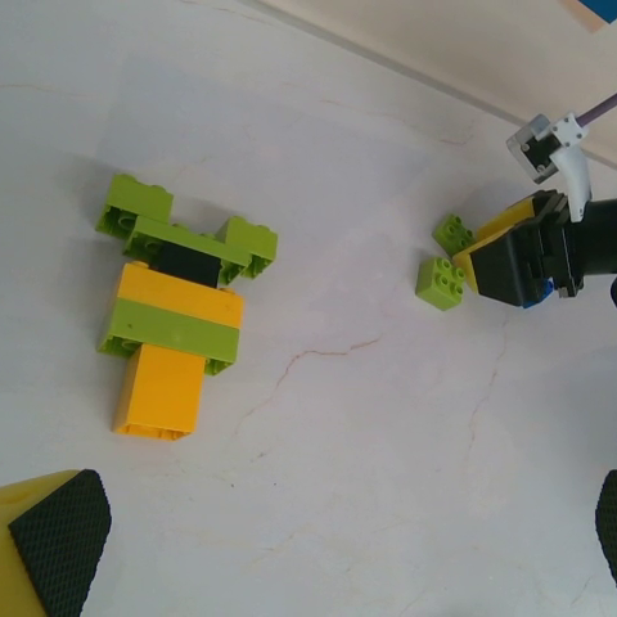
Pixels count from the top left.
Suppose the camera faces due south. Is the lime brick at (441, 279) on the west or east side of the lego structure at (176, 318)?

west

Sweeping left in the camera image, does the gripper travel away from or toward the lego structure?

toward

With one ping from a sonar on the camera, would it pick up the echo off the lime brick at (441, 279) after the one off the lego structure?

yes

